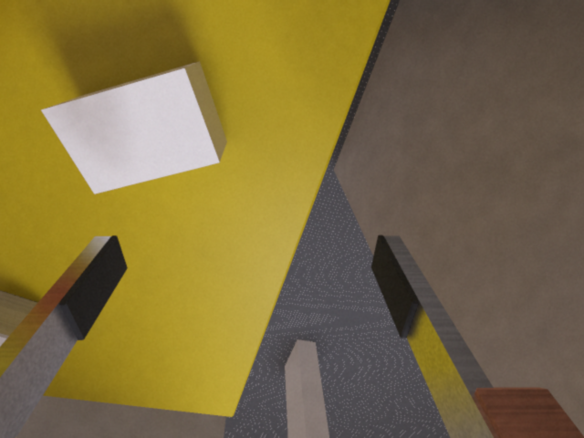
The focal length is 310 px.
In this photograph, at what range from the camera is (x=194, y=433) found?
44.7 centimetres

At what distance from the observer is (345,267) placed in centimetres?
146.5

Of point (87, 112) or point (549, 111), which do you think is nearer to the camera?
point (87, 112)

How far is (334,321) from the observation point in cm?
166.2

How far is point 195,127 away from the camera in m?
0.14

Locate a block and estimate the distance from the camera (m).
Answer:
(141, 129), 0.139 m

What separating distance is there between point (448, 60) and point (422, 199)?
282 mm

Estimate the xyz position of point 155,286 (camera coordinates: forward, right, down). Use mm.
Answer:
(233, -107, 52)

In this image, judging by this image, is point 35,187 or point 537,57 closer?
point 35,187

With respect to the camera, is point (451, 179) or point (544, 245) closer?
point (544, 245)

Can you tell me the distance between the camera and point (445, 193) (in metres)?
0.55

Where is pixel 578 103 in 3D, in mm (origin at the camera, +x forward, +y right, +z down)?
(365, 323, -131)

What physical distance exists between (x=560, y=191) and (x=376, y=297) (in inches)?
51.32

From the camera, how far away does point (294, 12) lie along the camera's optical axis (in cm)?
14.8

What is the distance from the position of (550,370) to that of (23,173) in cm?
49.4

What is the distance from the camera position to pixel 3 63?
14.9 centimetres

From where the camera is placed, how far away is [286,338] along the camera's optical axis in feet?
5.62

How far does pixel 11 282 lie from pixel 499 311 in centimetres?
51.2
